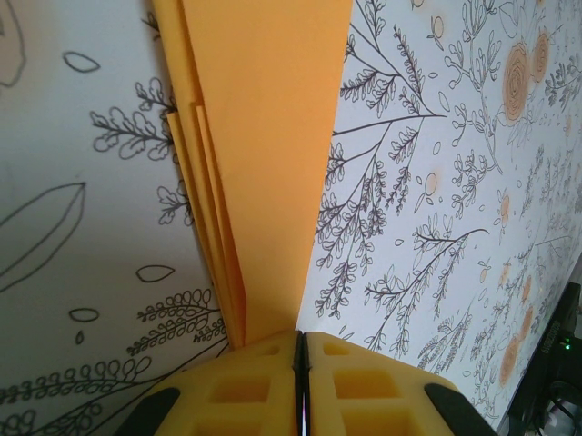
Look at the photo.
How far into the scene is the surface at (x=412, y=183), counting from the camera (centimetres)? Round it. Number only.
13
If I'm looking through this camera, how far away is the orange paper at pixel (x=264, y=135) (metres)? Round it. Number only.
0.07
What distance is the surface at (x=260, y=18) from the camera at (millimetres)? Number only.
67
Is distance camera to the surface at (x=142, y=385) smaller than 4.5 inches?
yes
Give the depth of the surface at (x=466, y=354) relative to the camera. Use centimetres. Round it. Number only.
20
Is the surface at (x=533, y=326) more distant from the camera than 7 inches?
yes
